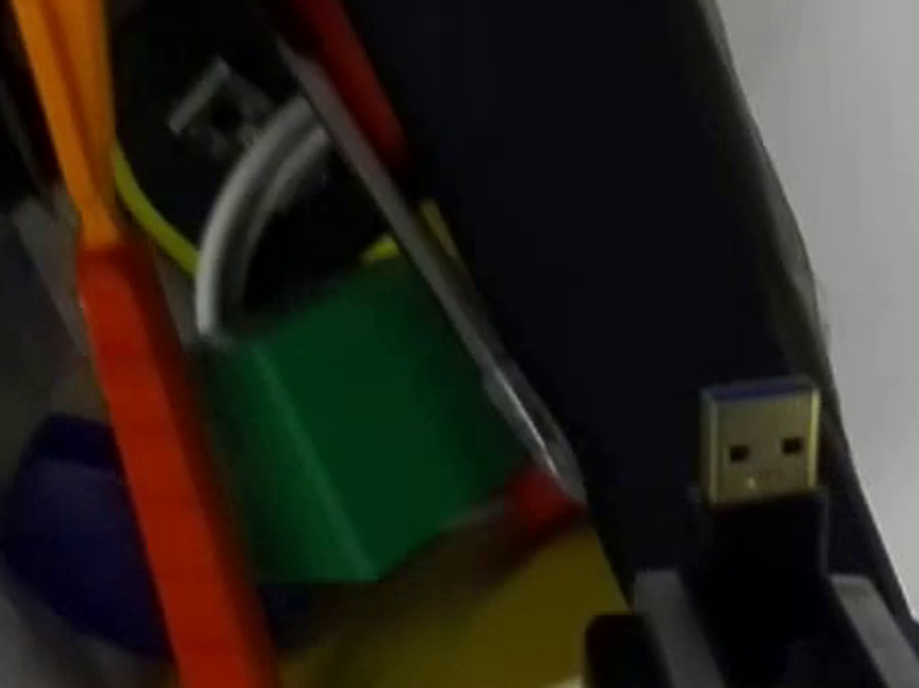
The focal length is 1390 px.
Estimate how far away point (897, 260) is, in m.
0.357
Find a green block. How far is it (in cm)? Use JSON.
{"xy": [365, 444], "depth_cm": 26.3}
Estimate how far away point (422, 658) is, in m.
0.326
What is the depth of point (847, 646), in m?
0.149
